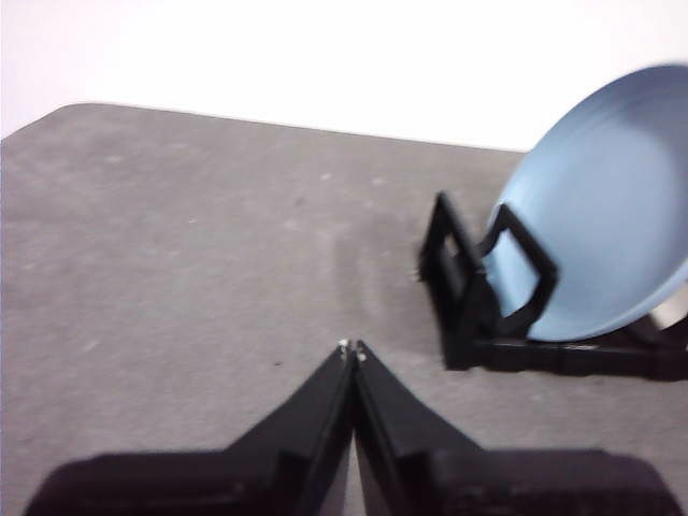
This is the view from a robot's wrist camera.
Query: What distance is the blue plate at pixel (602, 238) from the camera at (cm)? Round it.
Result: I'd say 35 centimetres.
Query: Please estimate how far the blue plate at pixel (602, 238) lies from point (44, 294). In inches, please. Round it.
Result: About 15 inches apart.
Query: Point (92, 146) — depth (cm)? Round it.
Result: 58 centimetres or so.
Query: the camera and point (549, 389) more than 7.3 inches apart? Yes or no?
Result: Yes
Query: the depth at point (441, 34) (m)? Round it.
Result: Estimated at 0.71 metres.
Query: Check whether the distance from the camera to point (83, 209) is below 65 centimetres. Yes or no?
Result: Yes
